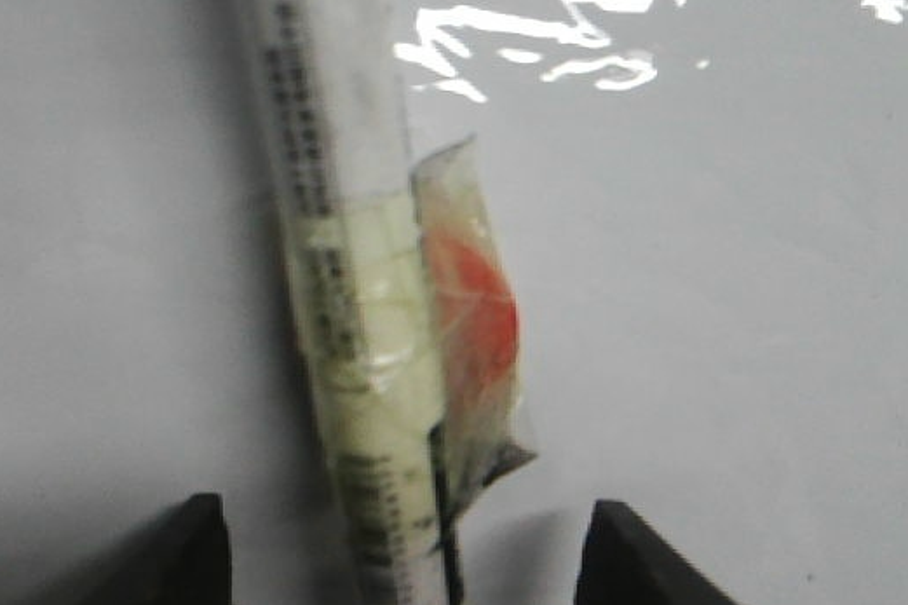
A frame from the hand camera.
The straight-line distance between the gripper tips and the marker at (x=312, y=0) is 7.2 cm.
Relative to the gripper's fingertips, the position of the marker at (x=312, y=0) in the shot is higher.
